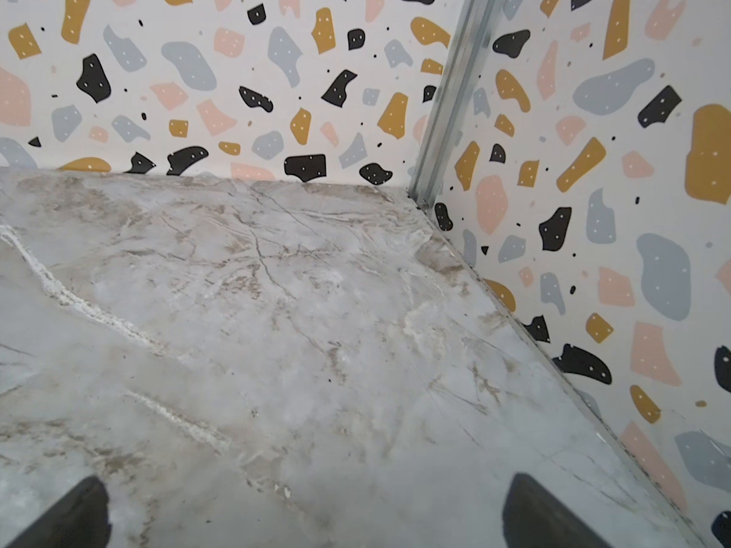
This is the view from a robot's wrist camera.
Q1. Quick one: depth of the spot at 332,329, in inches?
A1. 12.1

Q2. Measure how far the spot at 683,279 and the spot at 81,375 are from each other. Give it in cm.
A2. 41.1

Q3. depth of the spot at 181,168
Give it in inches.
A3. 18.2

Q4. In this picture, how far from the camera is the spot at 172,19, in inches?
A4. 15.0

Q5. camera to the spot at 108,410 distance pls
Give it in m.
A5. 0.210

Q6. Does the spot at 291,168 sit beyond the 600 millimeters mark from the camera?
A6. Nope.

